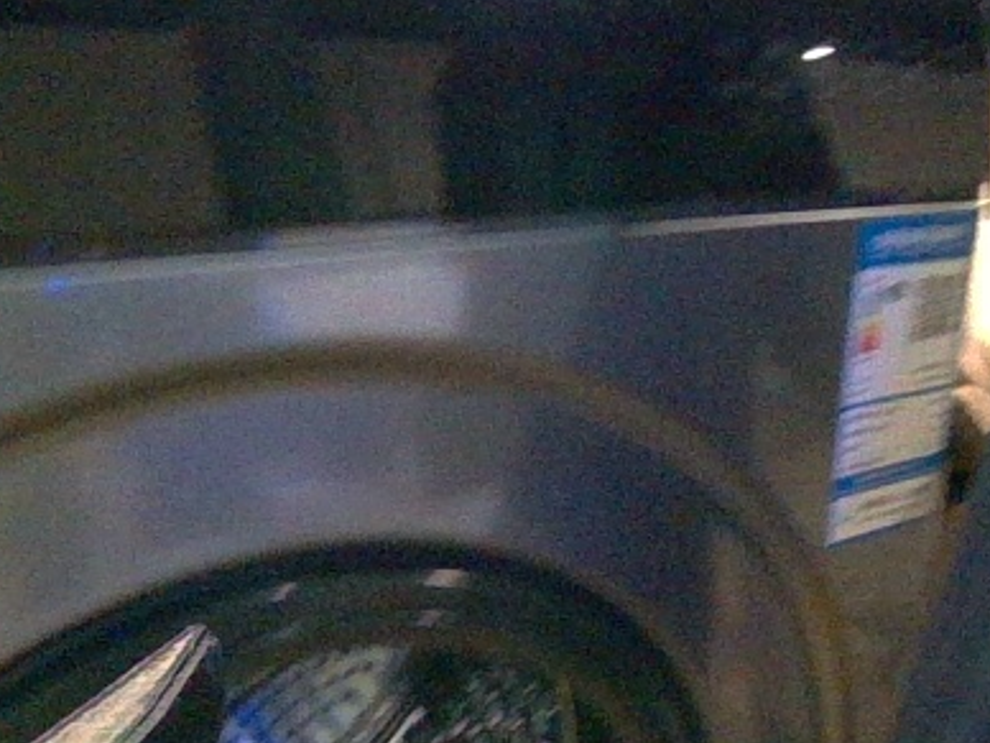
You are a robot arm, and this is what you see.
hmm, the blue-and-white label at [896, 379]... left of my hand or right? right
How far does the hand have to reach forward to get level with the blue-and-white label at [896, 379] in mm? 282
